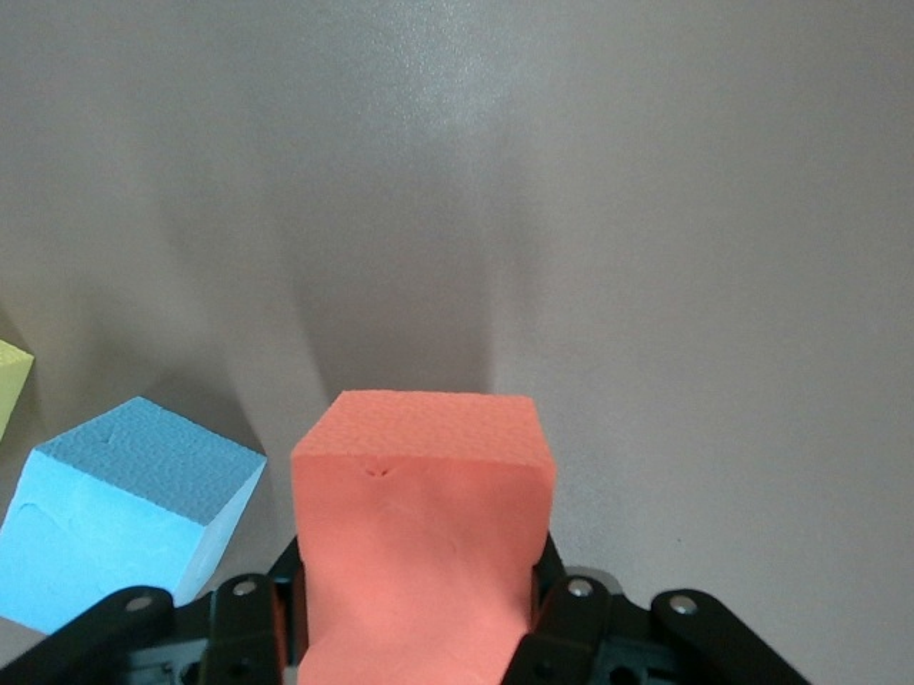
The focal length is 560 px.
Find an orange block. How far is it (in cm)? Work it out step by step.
Position in the image: (423, 488)
Endpoints: (299, 538), (546, 538)
Size in pixels = 546 - 299 = 247 px
Real size ≈ 5.6 cm
Distance = focal length * real size / size in pixels = 560 * 5.6 / 247 = 12.7 cm
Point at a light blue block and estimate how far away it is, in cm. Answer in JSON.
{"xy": [129, 500], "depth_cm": 17.5}
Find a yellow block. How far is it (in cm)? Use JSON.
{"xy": [14, 360], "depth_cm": 21.7}
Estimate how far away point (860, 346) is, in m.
0.226
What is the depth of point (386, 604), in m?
0.127
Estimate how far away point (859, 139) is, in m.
0.211
